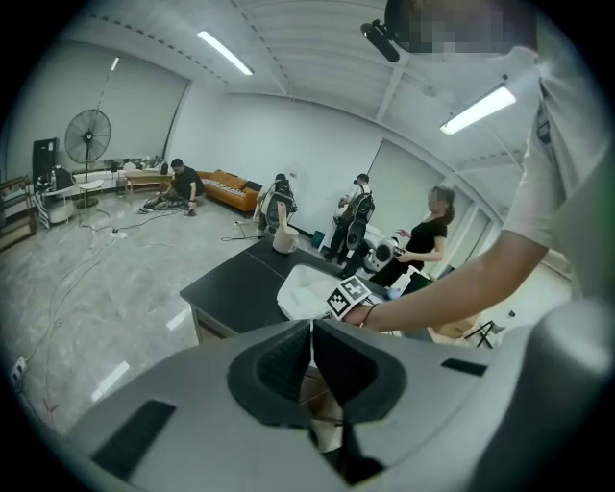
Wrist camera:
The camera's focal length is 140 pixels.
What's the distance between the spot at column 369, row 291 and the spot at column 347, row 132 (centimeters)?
325 cm or so.
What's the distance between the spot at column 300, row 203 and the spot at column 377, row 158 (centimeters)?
187 cm or so.
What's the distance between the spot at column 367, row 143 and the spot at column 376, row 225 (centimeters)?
171 cm or so.
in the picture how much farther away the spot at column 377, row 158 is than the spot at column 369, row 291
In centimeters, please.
By about 219 cm.
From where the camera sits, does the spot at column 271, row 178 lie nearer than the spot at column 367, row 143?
no
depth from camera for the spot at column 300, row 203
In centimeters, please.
The camera is 307 cm from the spot at column 300, row 203.
